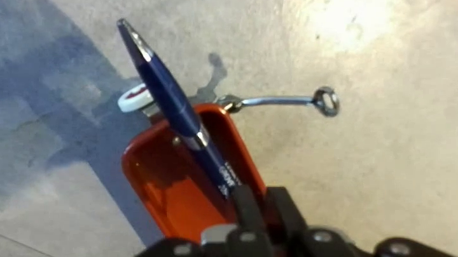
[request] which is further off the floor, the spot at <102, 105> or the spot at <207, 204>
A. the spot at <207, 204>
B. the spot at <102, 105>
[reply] A. the spot at <207, 204>
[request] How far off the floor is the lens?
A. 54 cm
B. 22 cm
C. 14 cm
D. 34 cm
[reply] B. 22 cm
